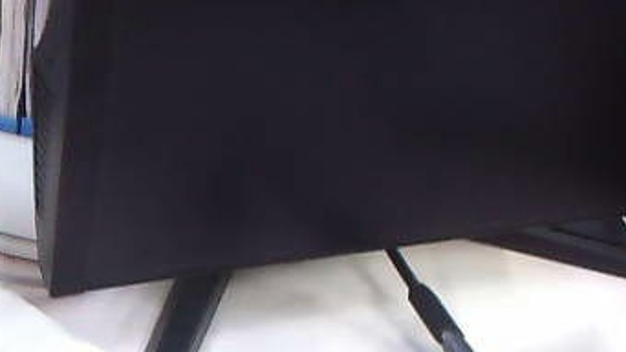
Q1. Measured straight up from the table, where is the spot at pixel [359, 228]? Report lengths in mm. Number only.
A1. 61

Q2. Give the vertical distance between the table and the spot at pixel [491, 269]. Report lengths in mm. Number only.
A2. 0

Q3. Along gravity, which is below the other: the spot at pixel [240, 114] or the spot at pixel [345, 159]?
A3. spot at pixel [345, 159]

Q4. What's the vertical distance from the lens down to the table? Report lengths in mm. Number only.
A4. 242

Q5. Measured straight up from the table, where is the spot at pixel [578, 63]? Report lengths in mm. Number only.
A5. 142

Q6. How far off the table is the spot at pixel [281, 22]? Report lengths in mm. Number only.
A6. 156

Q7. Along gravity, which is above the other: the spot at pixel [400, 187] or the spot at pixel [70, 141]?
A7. spot at pixel [70, 141]

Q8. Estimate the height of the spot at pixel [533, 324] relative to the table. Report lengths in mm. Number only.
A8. 0

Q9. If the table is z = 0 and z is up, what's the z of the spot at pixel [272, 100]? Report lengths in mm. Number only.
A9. 126

